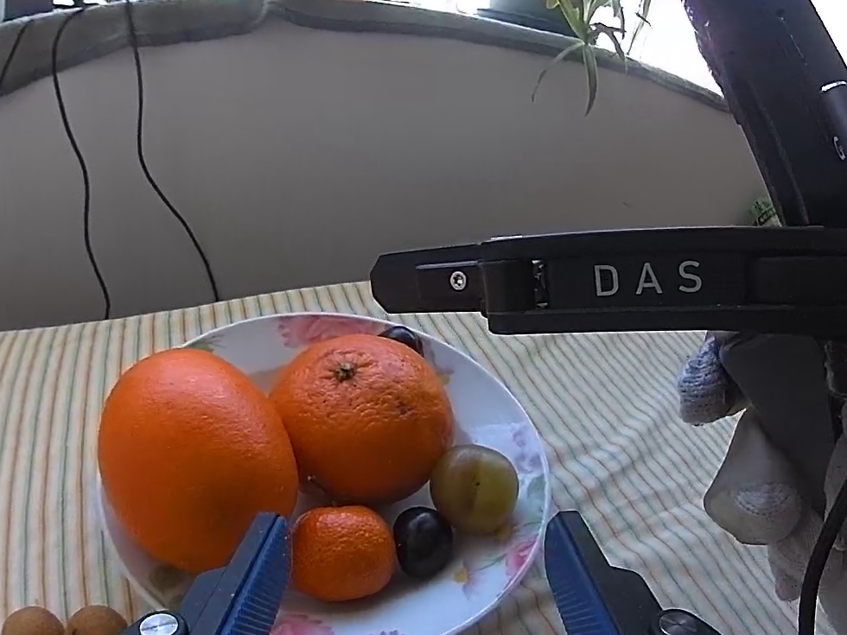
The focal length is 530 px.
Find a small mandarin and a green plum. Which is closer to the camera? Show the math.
Small mandarin: pixel (341, 552), depth: about 16.2 cm
Green plum: pixel (475, 489), depth: about 18.4 cm
Depths: 16.2 < 18.4
Closer to the camera: small mandarin
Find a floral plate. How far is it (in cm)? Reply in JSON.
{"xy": [499, 405], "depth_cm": 23.9}
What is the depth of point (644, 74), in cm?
49.5
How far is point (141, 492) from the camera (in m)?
0.13
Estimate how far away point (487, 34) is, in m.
0.42
